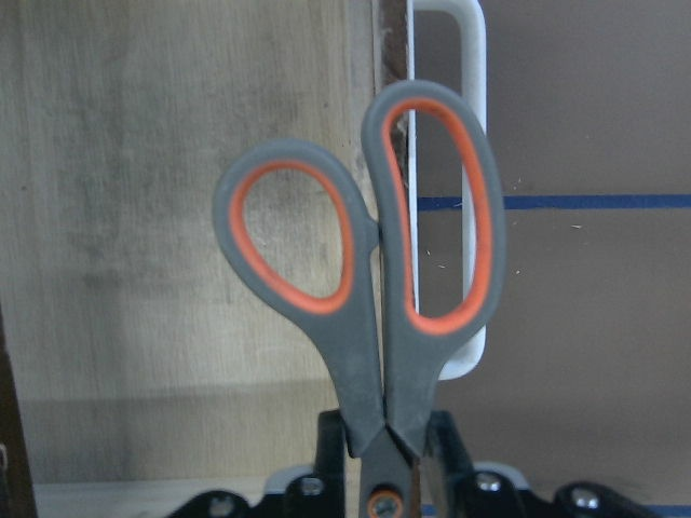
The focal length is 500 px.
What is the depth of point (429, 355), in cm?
14.1
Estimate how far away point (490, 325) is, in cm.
37.9
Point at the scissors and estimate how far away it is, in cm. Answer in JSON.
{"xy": [384, 412], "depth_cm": 14.8}
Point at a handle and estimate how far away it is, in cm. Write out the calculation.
Position in the image: (411, 367)
Opposite edges: (384, 270), (505, 260)
Span in pixels = √((505 - 384)² + (270 - 260)²) = 121 px
True span ≈ 3.6 cm
Depth = focal length · true span / span in pixels = 500 · 3.6 / 121 = 14.9 cm
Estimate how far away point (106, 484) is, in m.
0.27
